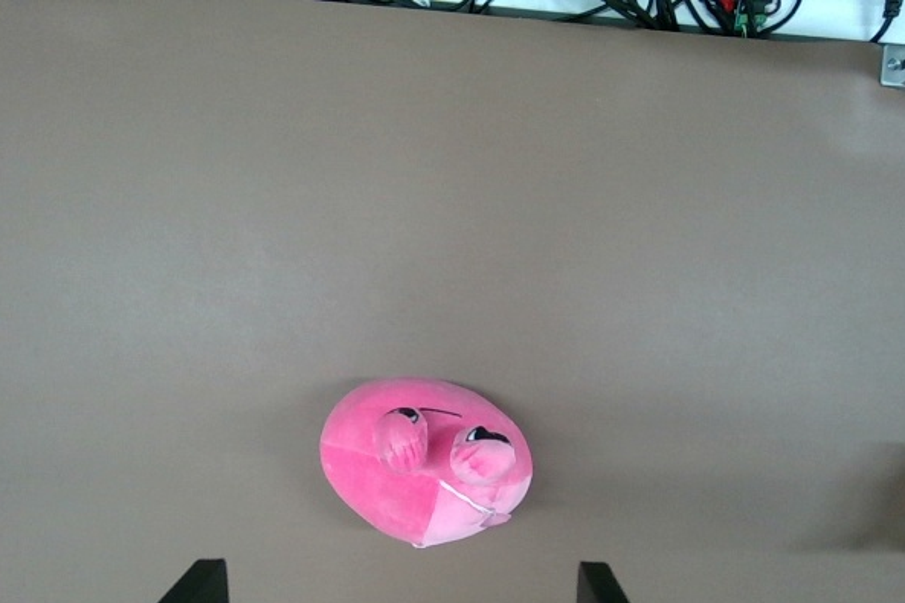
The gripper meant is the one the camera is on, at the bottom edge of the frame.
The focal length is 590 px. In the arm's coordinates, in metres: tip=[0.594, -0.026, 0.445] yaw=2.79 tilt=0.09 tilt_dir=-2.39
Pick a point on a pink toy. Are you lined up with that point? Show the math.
Pink toy: pixel (423, 457)
Going straight down, the gripper lands at: (411, 456)
Offset right in the picture ~ 0.008 m
Offset up in the picture ~ -0.002 m
Picture right, in the arm's axes = (cos(yaw), sin(yaw)) = (cos(2.79), sin(2.79)) = (-0.939, 0.344)
Picture up, in the arm's axes = (-sin(yaw), cos(yaw)) = (-0.344, -0.939)
Move = offset right * picture right + offset up * picture up = 0.008 * (-0.939, 0.344) + (-0.002) * (-0.344, -0.939) = (-0.007, 0.005) m
Goal = tip + move = (0.594, -0.026) + (-0.007, 0.005) = (0.587, -0.021) m
Length of the move = sqrt((-0.007)**2 + 0.005**2) = 0.009 m
Lined up (within 0.02 m)? 0.009 < 0.02, so yes
